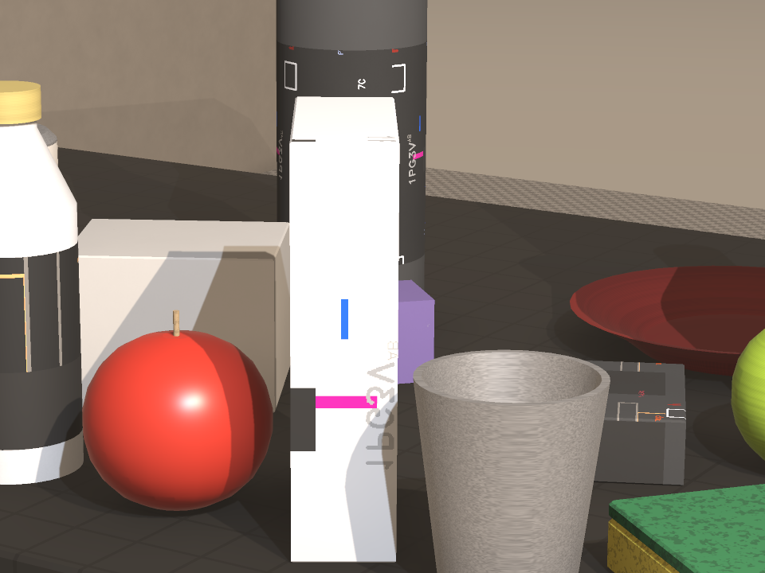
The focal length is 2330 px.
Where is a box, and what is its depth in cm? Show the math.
Pixel: (343, 329)
Edges: (344, 97), (344, 562)
Span in the image = 562 - 97 = 465 px
Real span ~ 18.4 cm
Distance = focal length * real span / span in the image = 2330 * 18.4 / 465 = 92.2 cm
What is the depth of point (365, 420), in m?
0.867
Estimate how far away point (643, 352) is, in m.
1.167
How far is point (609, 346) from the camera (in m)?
1.178
